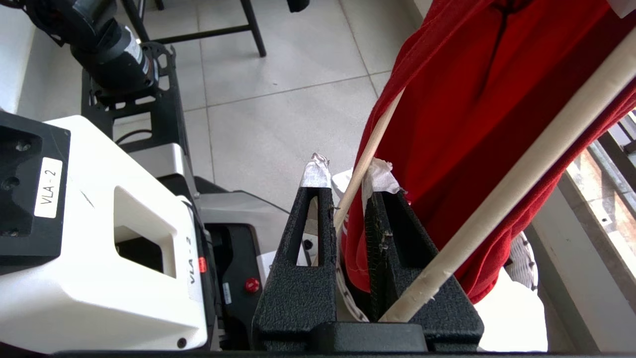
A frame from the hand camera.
| the spot at pixel (x=308, y=96) camera distance | 120 centimeters. |
| measured distance the spot at pixel (x=36, y=141) to the spot at pixel (x=198, y=53) | 127 centimeters. |
| the spot at pixel (x=295, y=171) range from camera | 105 centimeters. |
